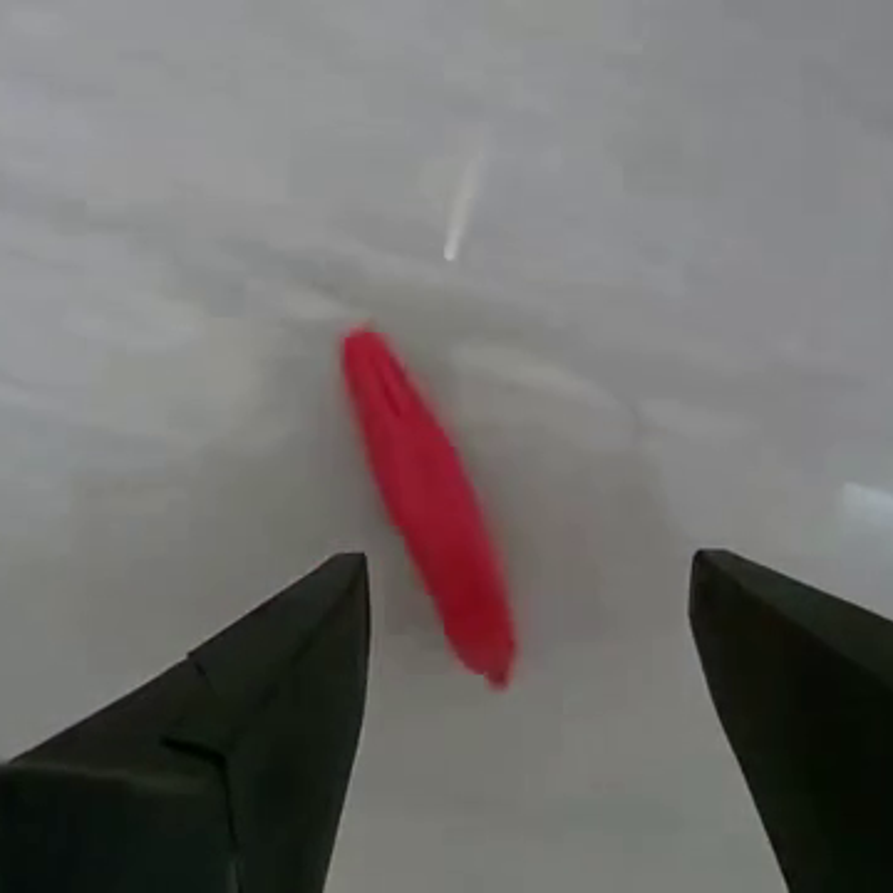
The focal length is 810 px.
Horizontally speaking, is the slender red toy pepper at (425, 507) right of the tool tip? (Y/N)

N

